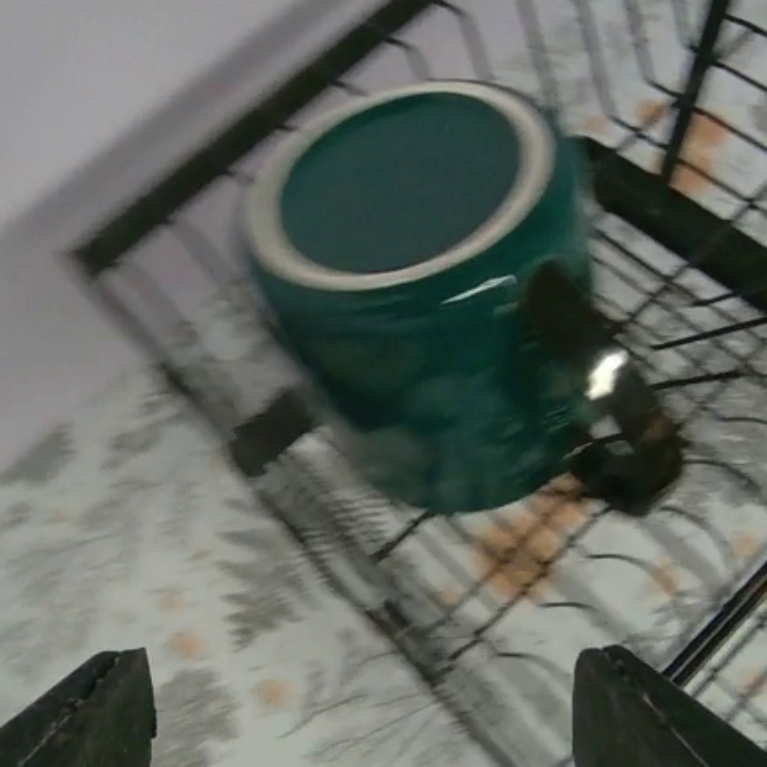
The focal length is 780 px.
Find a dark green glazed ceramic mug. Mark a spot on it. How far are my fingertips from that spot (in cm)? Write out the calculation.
Where the fingertips would meet: at (358, 689), depth ~ 9.5 cm
Dark green glazed ceramic mug: at (411, 211), depth ~ 17.1 cm
Forward = object depth - fingertip depth = 17.1 - 9.5 = 7.6 cm
Right of the fingertips ~ 1.3 cm
Down from the fingertips ~ -7.8 cm
Total distance = sqrt(forward**2 + right**2 + down**2) = sqrt(7.6**2 + 1.3**2 + (-7.8)**2) = 11.0 cm
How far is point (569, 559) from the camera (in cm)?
42.2
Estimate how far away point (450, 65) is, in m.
0.530
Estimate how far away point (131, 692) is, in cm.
8.8
